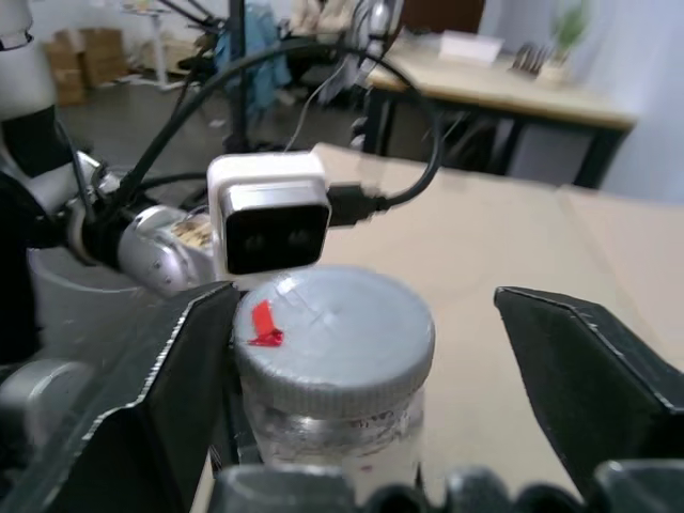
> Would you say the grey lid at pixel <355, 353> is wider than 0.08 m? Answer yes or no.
no
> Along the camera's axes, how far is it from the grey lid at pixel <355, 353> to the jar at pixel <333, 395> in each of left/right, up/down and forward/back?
left 0.004 m, down 0.007 m and back 0.007 m
